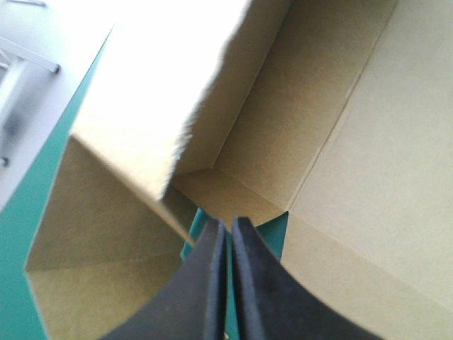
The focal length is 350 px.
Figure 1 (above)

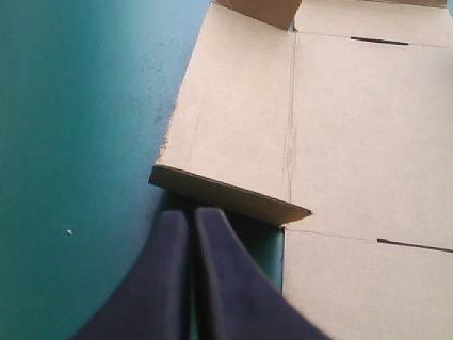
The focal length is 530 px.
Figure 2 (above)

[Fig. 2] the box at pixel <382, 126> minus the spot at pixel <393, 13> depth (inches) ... -6.4
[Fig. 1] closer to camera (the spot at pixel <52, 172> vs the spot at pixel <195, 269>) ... spot at pixel <195, 269>
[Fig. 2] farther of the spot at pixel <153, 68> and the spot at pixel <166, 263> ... spot at pixel <153, 68>
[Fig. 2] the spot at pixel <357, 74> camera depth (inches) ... 20.5
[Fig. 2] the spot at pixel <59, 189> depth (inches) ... 15.1
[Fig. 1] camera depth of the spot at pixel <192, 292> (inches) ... 2.9
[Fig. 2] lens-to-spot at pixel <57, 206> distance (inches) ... 14.7
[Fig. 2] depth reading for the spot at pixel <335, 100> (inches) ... 19.1
